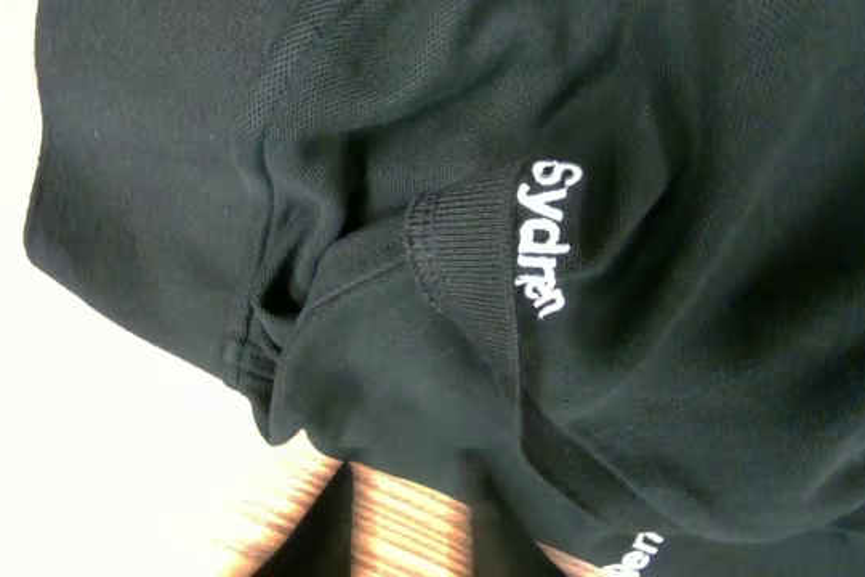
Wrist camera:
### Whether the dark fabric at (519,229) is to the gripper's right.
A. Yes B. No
A

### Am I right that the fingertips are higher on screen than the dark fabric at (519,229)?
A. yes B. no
B

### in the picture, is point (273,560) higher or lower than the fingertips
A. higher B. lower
B

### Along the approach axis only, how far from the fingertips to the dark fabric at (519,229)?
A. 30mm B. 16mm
A

